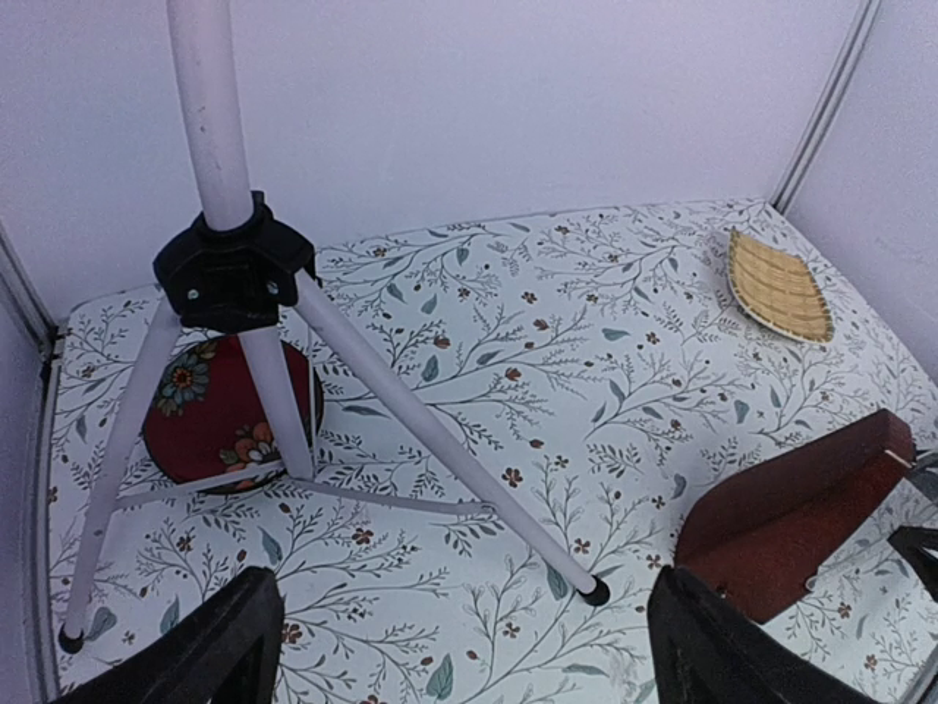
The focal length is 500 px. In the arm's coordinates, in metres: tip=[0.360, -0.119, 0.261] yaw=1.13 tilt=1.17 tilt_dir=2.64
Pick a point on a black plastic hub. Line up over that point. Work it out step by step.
Black plastic hub: pixel (226, 282)
Where the gripper would land: (415, 675)
Gap right in the picture ≈ -0.084 m
Gap up in the picture ≈ 0.104 m
Picture right, in the arm's axes = (cos(yaw), sin(yaw)) = (cos(1.13), sin(1.13)) = (0.427, 0.904)
Picture up, in the arm's axes = (-sin(yaw), cos(yaw)) = (-0.904, 0.427)
Move = gap right * picture right + gap up * picture up = -0.084 * (0.427, 0.904) + 0.104 * (-0.904, 0.427) = (-0.130, -0.032) m
Target = tip + move = (0.360, -0.119) + (-0.130, -0.032) = (0.230, -0.151) m
Distance to move = sqrt((-0.130)^2 + (-0.032)^2) = 0.134 m
Lined up already (within 0.02 m)? 0.134 >= 0.02, so no
